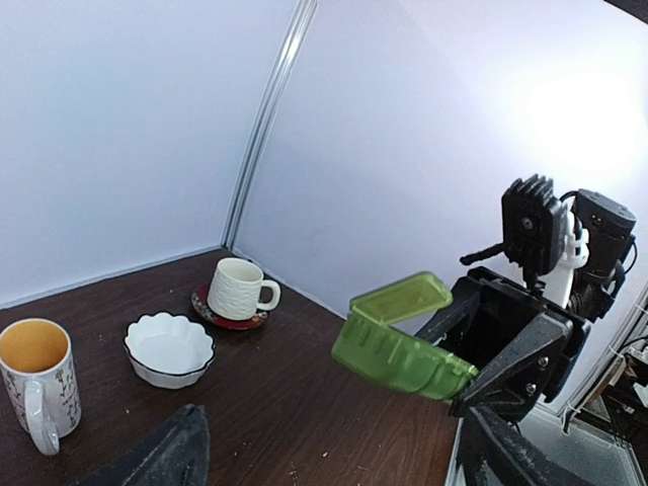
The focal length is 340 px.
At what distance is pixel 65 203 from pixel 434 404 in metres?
0.772

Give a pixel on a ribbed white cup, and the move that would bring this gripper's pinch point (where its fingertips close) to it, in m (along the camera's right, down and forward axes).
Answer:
(240, 290), offset (-0.167, 0.012, 0.501)

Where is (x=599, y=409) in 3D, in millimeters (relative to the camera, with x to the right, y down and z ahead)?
(807, 471, 738)

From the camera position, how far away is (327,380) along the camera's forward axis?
1.870 ft

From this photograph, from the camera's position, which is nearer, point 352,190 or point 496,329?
point 496,329

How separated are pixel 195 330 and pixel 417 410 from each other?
0.411m

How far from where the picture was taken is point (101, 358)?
409mm

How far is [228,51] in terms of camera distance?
63.9 centimetres

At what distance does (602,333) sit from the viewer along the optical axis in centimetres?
58.8

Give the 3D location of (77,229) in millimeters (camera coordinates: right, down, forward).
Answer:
(-469, -44, 504)

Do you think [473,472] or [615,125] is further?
[615,125]

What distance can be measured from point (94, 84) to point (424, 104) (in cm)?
65.3

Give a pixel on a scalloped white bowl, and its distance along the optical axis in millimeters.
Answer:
(169, 347), 482 millimeters

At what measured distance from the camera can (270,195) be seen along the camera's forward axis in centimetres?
89.5

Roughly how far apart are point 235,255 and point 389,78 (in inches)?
23.54

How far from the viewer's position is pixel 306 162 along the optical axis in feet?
2.733

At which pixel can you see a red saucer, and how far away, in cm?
(208, 311), 60.7 cm

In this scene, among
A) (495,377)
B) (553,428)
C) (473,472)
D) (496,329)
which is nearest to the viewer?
(473,472)

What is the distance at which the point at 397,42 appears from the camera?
681 mm

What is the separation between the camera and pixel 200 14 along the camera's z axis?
524 millimetres
